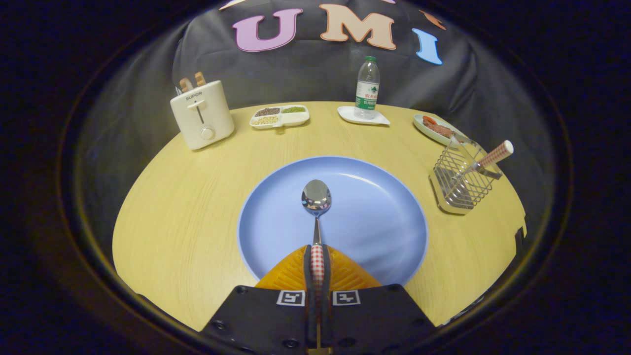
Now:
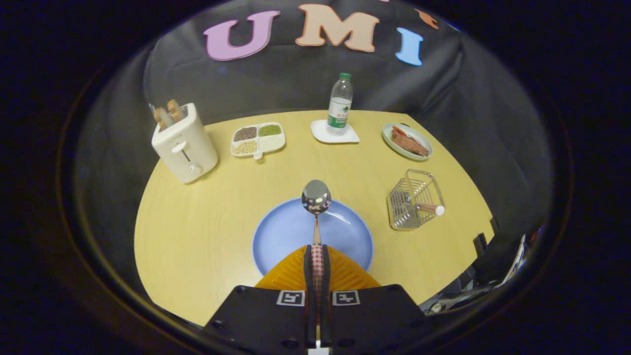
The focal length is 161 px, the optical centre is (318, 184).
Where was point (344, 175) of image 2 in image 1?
[377, 150]
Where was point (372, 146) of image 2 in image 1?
[404, 131]
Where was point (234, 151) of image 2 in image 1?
[253, 123]
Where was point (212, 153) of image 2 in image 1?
[229, 120]
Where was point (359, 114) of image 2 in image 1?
[386, 107]
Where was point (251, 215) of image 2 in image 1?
[255, 180]
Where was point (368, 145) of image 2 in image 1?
[399, 130]
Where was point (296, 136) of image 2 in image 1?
[321, 117]
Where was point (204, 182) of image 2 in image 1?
[214, 150]
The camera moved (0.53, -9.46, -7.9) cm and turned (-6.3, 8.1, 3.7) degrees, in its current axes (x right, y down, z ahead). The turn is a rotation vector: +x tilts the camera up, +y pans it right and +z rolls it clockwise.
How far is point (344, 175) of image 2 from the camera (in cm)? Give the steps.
Match in image 1: (377, 150)
Lens distortion: too large to triangulate
Depth ≈ 38.6 cm
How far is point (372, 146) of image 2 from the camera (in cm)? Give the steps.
Match in image 1: (404, 131)
Lens distortion: too large to triangulate
Depth ≈ 48.2 cm
